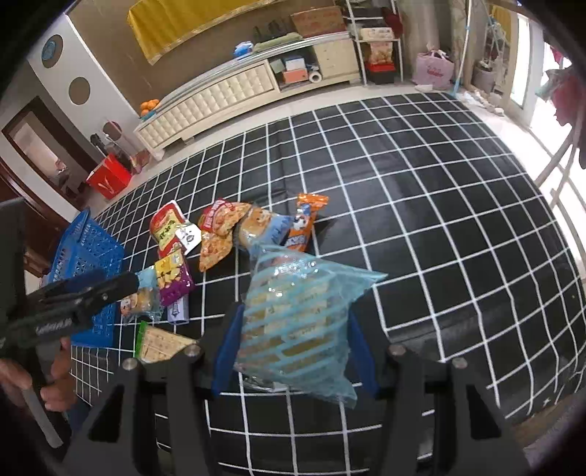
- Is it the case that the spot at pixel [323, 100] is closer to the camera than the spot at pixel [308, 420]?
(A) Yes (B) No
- (B)
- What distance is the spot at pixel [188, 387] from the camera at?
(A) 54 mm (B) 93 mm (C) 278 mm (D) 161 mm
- (A)
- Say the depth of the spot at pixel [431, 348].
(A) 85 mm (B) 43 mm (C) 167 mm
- (C)
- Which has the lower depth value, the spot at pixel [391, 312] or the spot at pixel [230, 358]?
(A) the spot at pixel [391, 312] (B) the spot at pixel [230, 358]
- (B)
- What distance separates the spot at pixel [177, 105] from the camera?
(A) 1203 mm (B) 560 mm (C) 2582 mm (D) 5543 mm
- (A)
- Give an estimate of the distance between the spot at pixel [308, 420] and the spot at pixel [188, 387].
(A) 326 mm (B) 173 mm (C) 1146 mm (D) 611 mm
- (B)
